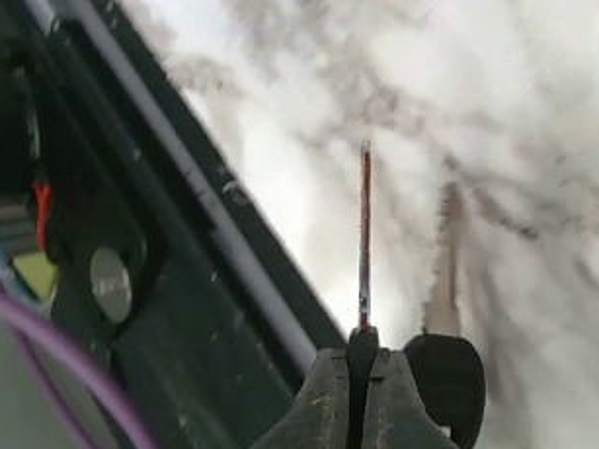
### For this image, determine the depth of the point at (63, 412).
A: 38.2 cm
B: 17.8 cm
A

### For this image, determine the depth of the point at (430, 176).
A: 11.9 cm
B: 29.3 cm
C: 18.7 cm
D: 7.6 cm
C

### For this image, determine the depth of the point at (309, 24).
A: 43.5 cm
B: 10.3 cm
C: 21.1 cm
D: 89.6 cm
C

